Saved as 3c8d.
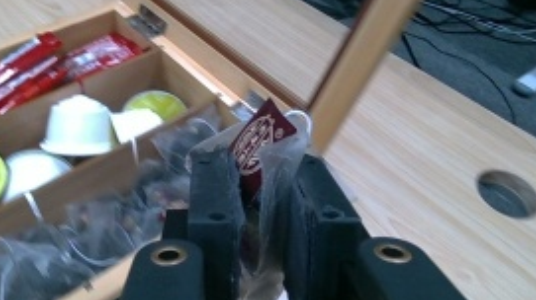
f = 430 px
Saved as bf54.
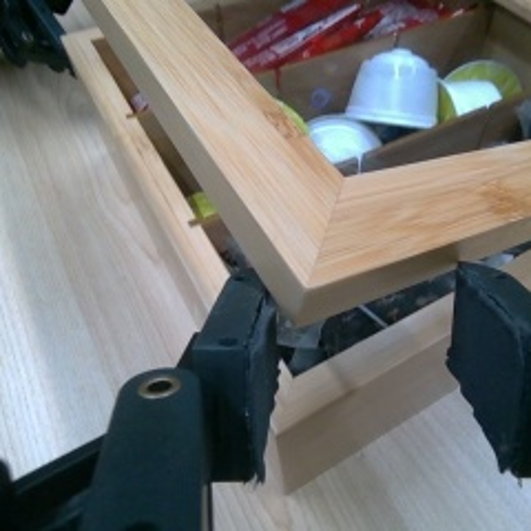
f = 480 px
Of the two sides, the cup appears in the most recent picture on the right.
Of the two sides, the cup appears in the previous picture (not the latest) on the left.
